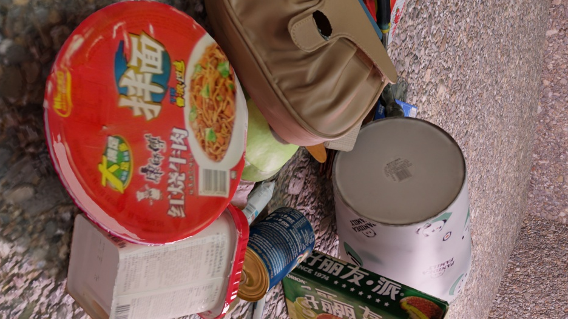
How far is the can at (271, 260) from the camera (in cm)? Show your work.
Opposite edges: (237, 295), (311, 225)
True size ≈ 12.8 cm
Apparent size = √((311 − 237)² + (295 − 225)²) = 102 px
Focal length ≈ 560 px
Depth = focal length × true size / apparent size = 560 × 12.8 / 102 = 70.3 cm
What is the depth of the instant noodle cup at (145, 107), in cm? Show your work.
Opposite edges: (148, 1), (148, 245)
True size ≈ 20.0 cm
Apparent size = 245 − 1 = 244 px
Depth = focal length × true size / apparent size = 560 × 20.0 / 244 = 45.9 cm
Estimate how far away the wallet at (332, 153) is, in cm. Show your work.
Opposite edges: (376, 102), (322, 176)
True size ≈ 14.2 cm
Apparent size = √((376 − 322)² + (176 − 102)²) = 92 px
Depth = focal length × true size / apparent size = 560 × 14.2 / 92 = 86.4 cm
